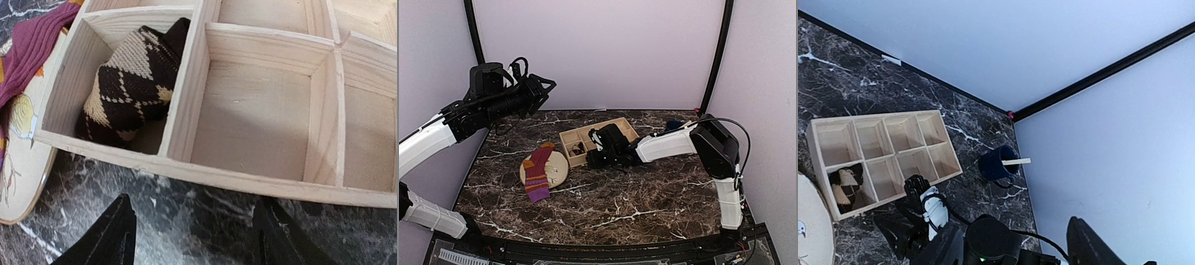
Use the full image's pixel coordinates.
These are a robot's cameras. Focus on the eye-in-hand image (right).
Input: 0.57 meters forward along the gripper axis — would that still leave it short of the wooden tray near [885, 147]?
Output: No.
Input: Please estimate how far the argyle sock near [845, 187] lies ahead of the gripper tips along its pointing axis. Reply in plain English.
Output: It's 0.155 meters.
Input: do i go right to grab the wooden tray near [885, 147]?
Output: No.
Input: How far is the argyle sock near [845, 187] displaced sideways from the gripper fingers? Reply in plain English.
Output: Around 0.260 meters to the left.
